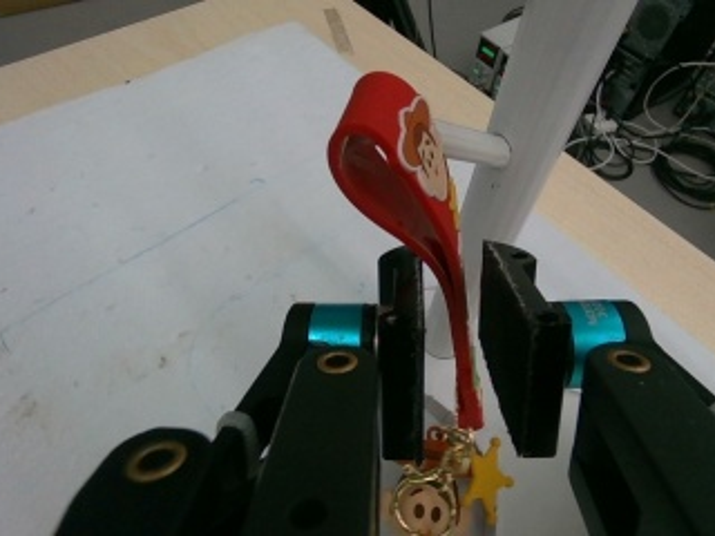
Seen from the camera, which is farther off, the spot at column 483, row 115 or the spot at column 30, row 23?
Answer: The spot at column 30, row 23.
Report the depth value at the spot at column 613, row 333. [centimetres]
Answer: 7.6cm.
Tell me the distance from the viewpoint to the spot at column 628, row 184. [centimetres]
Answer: 116.8cm.
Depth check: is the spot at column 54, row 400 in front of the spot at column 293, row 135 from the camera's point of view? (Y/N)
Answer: Y.
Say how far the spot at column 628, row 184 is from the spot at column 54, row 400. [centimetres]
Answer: 128.1cm.
